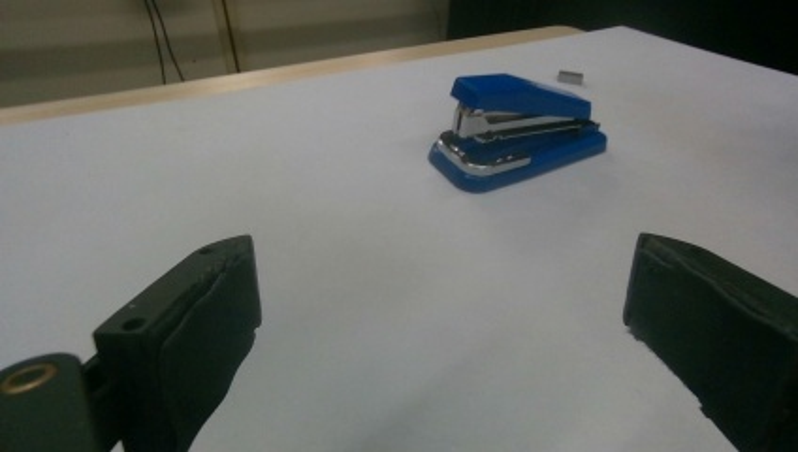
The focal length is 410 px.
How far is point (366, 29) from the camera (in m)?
1.576
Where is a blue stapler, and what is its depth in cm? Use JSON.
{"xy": [524, 130], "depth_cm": 27.3}
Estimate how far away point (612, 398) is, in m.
0.160
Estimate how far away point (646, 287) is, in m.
0.083
